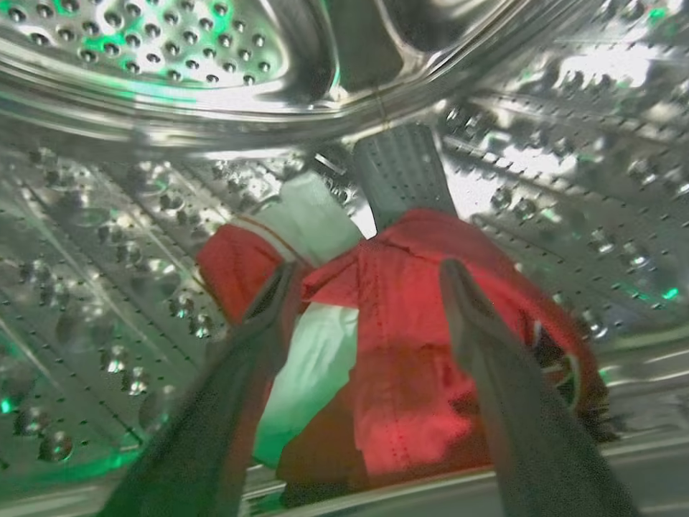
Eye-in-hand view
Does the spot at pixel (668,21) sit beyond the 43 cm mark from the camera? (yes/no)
No.

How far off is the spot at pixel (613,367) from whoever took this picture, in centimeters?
17.1 cm.

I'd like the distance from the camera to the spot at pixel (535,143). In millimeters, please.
232 mm.

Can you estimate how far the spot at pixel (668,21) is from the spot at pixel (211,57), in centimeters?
29.4 cm.

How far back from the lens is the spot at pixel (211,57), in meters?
0.253 m.

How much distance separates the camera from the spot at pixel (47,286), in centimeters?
20.4 cm.

